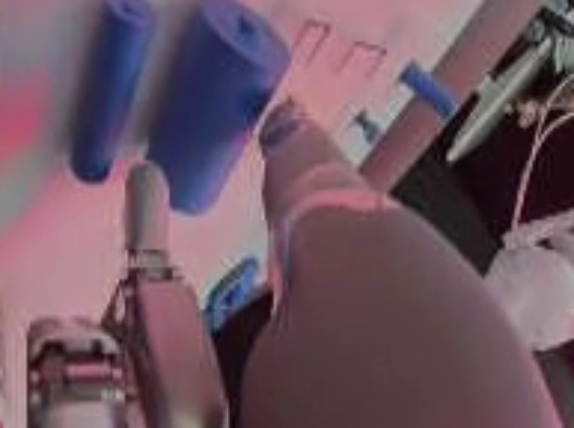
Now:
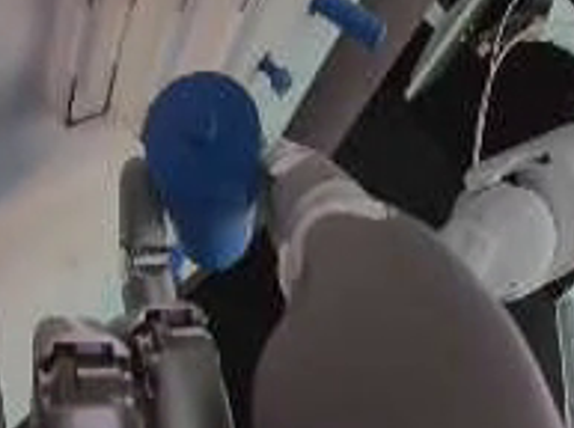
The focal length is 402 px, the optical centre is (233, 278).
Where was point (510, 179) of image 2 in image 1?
[543, 243]
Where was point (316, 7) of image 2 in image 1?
[403, 77]
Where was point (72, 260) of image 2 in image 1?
[195, 249]
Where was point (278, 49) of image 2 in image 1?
[370, 107]
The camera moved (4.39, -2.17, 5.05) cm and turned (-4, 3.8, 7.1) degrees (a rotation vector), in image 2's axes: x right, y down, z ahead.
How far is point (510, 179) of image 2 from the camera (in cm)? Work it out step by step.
Same point in image 1: (543, 243)
Lens distortion: too large to triangulate
Depth by eye ≈ 31.7 cm
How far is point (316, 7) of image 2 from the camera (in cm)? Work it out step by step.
Same point in image 1: (403, 77)
Lens distortion: too large to triangulate
Depth by eye ≈ 22.0 cm
